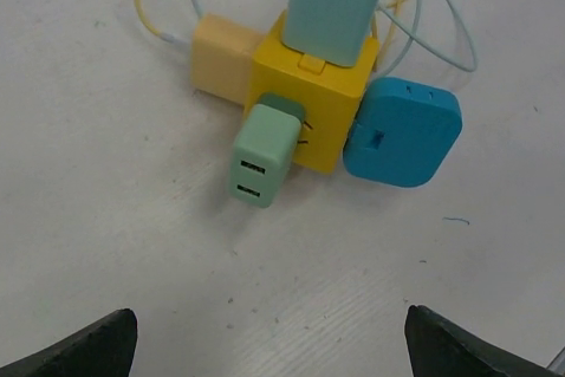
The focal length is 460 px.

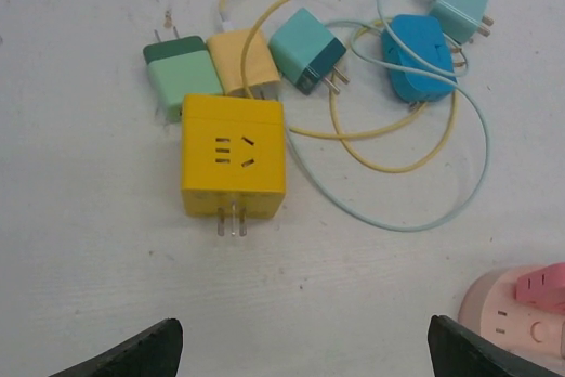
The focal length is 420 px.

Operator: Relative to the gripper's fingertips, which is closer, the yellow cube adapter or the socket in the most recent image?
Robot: the yellow cube adapter
